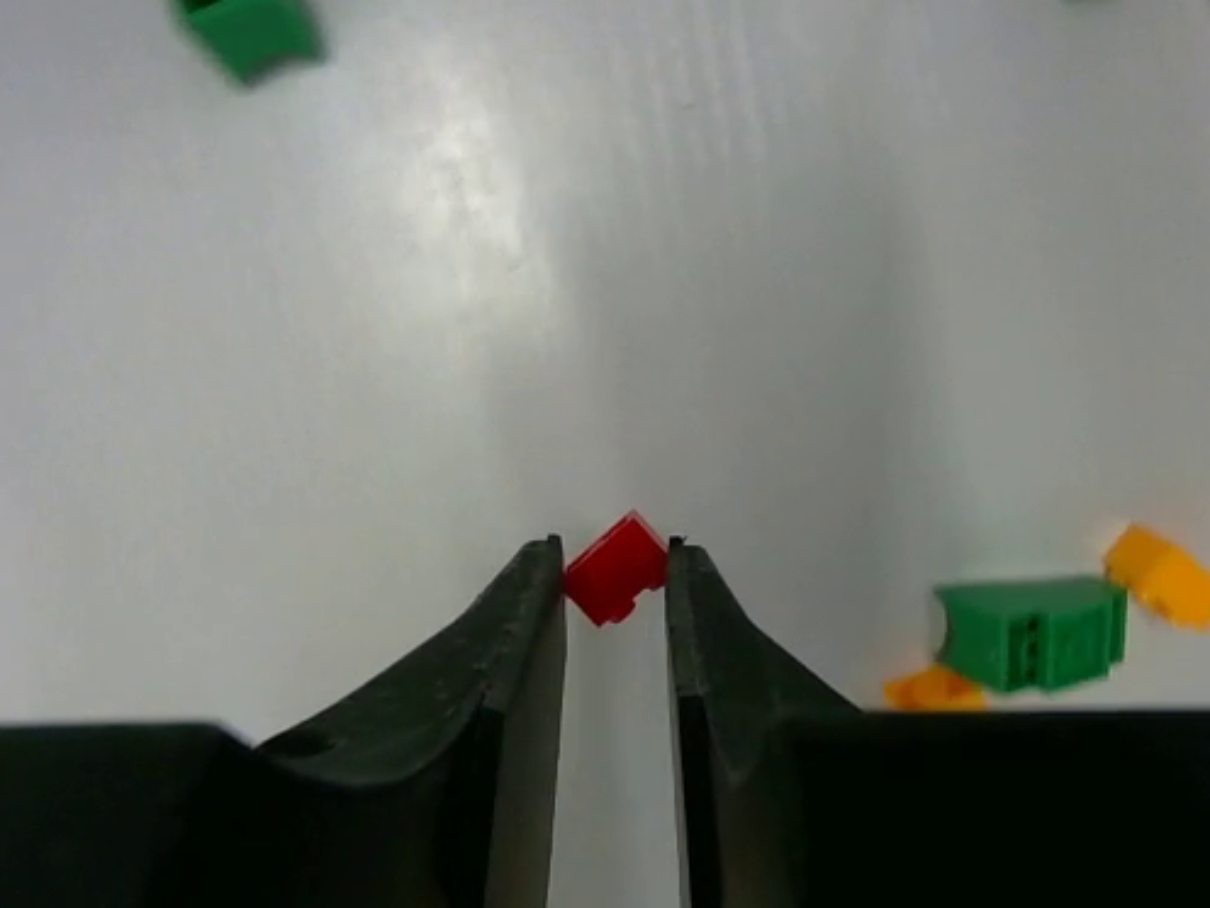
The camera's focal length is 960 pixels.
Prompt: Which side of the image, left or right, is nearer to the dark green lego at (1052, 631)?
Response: Right.

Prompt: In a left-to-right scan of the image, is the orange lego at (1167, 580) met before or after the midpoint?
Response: After.

